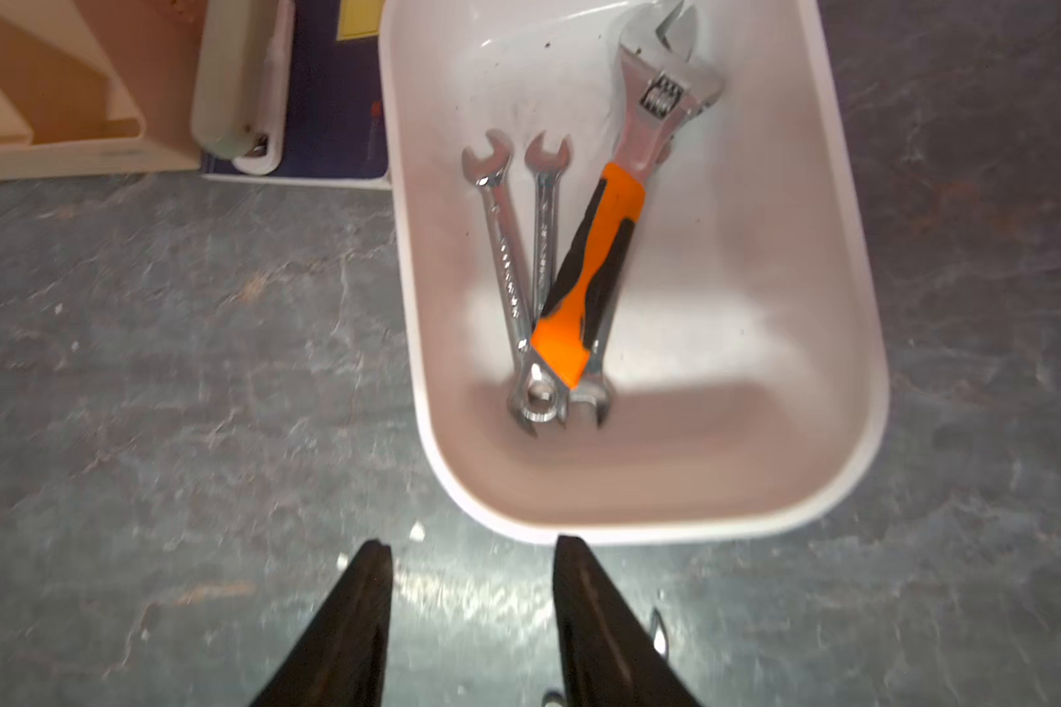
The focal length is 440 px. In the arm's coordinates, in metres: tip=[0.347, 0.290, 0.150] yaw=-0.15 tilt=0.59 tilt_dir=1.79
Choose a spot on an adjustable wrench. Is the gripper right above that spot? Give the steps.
Adjustable wrench: at (675, 87)
Going straight down, the gripper lands at: (528, 450)
Offset right in the picture ≈ 0.073 m
Offset up in the picture ≈ 0.168 m
Picture right, in the arm's axes = (cos(yaw), sin(yaw)) = (cos(-0.15), sin(-0.15)) = (0.989, -0.149)
Picture up, in the arm's axes = (-sin(yaw), cos(yaw)) = (0.149, 0.989)
Move = offset right * picture right + offset up * picture up = 0.073 * (0.989, -0.149) + 0.168 * (0.149, 0.989) = (0.097, 0.155) m
Target = tip + move = (0.347, 0.290) + (0.097, 0.155) = (0.444, 0.445) m
Distance to move = sqrt(0.097^2 + 0.155^2) = 0.183 m
Lined up (within 0.02 m)? 0.183 >= 0.02, so no
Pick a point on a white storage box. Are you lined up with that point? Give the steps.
White storage box: at (744, 365)
Going straight down, the gripper lands at: (528, 450)
Offset right in the picture ≈ 0.102 m
Offset up in the picture ≈ 0.041 m
Picture right, in the arm's axes = (cos(yaw), sin(yaw)) = (cos(-0.15), sin(-0.15)) = (0.989, -0.149)
Picture up, in the arm's axes = (-sin(yaw), cos(yaw)) = (0.149, 0.989)
Move = offset right * picture right + offset up * picture up = 0.102 * (0.989, -0.149) + 0.041 * (0.149, 0.989) = (0.107, 0.025) m
Target = tip + move = (0.347, 0.290) + (0.107, 0.025) = (0.454, 0.315) m
Distance to move = sqrt(0.107^2 + 0.025^2) = 0.110 m
Lined up (within 0.02 m)? 0.110 >= 0.02, so no
